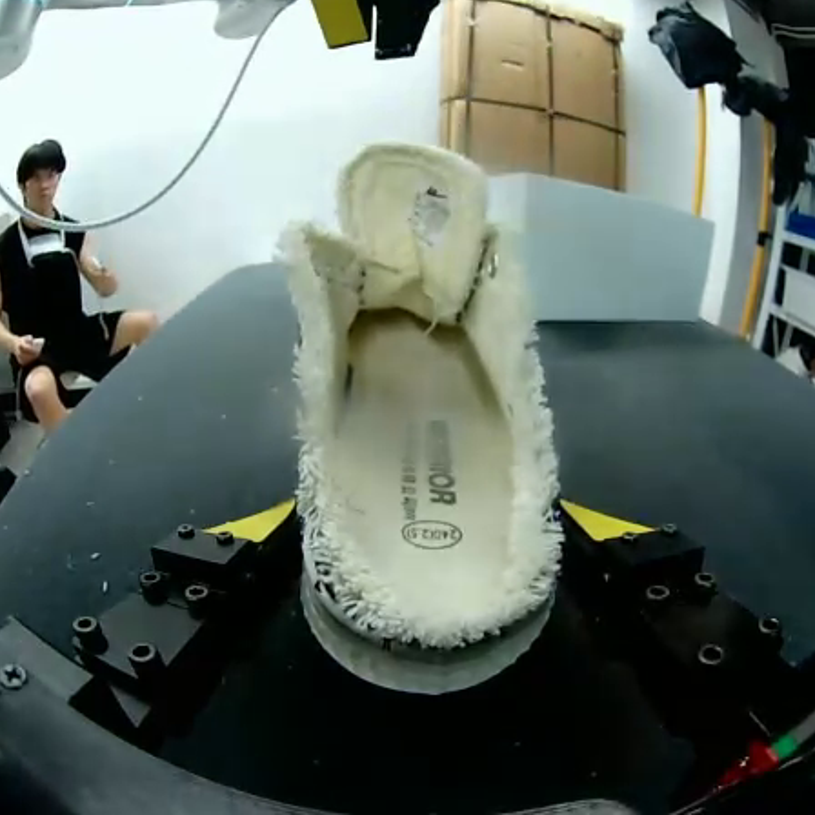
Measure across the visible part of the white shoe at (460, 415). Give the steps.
True span ≈ 6.9 cm
Opposite edges: (299, 425), (548, 410)
Span in the image = √((548 - 299)² + (425 - 410)²) = 249 px
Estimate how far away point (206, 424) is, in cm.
18.5
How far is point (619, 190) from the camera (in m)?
1.415
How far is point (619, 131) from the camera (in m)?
1.302
